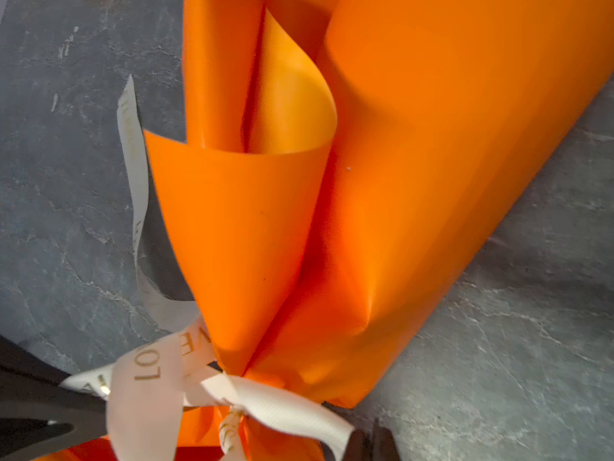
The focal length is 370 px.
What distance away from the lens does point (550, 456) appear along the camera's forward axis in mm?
147

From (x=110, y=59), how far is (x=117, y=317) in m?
0.21

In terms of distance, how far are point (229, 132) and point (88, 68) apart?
30.7 centimetres

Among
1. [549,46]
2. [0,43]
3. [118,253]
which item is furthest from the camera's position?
[0,43]

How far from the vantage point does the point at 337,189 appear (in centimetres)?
13.7

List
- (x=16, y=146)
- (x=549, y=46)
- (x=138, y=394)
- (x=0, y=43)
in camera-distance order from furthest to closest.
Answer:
1. (x=0, y=43)
2. (x=16, y=146)
3. (x=138, y=394)
4. (x=549, y=46)

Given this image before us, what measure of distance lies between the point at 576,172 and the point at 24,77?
0.53 meters

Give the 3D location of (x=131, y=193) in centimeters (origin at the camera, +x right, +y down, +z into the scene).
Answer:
(-13.8, -2.7, 33.2)

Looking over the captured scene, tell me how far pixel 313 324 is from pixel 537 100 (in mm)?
107

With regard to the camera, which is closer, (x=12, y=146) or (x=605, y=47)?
(x=605, y=47)

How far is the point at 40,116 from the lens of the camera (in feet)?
1.40

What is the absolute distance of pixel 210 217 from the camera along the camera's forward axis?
0.12 m

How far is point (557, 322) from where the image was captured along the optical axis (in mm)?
150

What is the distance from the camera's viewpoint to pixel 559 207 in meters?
0.15

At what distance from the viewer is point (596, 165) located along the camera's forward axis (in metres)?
0.15

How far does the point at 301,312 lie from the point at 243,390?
33 millimetres

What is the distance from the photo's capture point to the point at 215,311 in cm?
13.7

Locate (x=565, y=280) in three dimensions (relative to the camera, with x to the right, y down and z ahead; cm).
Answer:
(11.6, 2.1, 15.0)

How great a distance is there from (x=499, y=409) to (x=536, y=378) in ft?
0.07

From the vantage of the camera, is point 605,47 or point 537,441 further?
point 537,441

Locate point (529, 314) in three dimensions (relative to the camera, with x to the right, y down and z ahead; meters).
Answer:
(0.103, 0.036, 0.157)

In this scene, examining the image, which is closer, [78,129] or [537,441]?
[537,441]

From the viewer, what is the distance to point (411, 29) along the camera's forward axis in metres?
0.12
